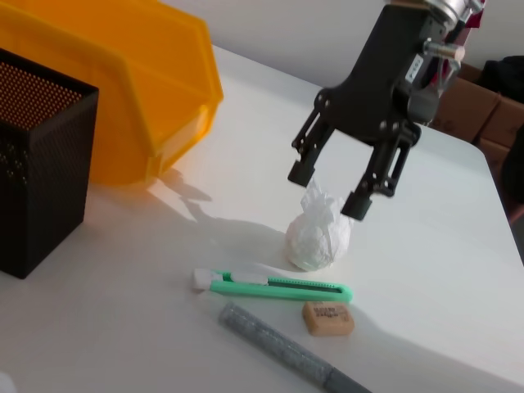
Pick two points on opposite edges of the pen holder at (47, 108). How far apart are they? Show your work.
Real span ≈ 12.1 cm
Opposite edges: (49, 69), (49, 254)
Apparent span = 254 − 69 = 185 px
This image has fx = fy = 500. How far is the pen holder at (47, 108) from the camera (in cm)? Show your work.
Distance from the camera = focal length × real span / apparent span = 500 × 12.1 / 185 = 32.7 cm
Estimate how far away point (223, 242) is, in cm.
40.6
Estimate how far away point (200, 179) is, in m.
0.47
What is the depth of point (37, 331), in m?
0.29
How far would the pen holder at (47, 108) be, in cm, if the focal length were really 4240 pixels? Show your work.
Distance from the camera = focal length × real span / apparent span = 4240 × 12.1 / 185 = 277.3 cm
